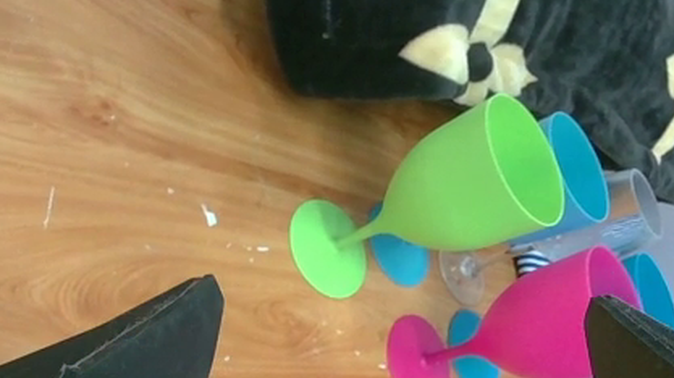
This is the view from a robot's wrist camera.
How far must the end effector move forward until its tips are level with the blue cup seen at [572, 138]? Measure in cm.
26.5
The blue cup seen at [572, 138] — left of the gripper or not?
No.
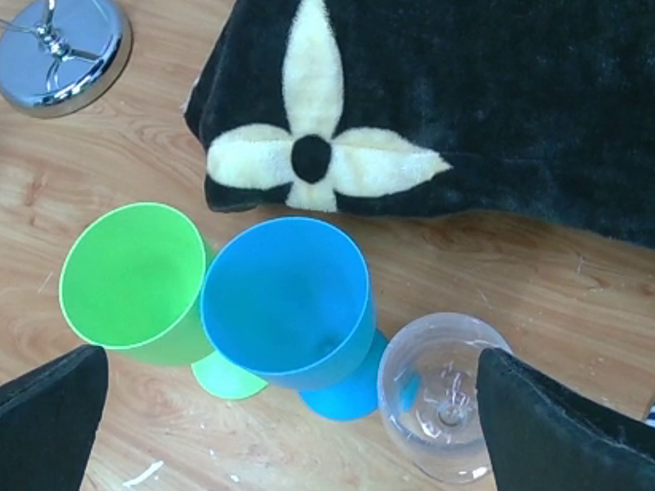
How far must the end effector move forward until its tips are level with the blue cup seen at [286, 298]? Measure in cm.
14.9
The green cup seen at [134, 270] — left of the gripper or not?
Yes.
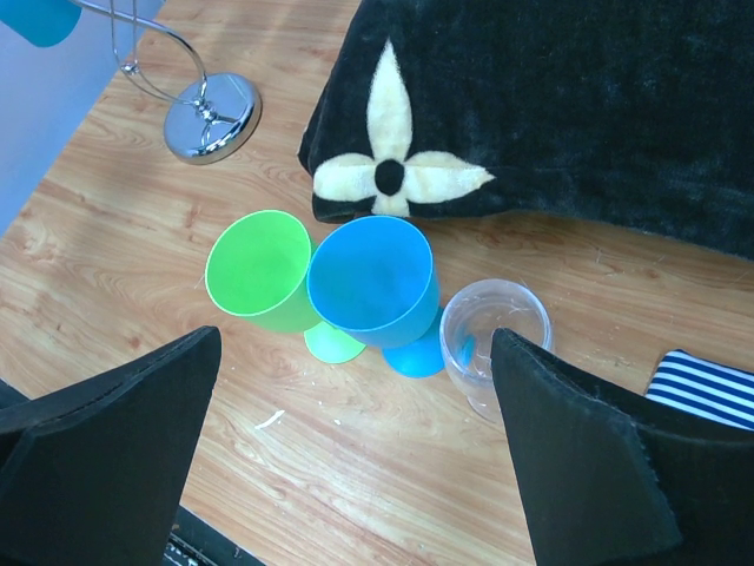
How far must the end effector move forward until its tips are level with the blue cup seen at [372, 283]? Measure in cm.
15.1
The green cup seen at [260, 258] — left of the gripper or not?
Yes.
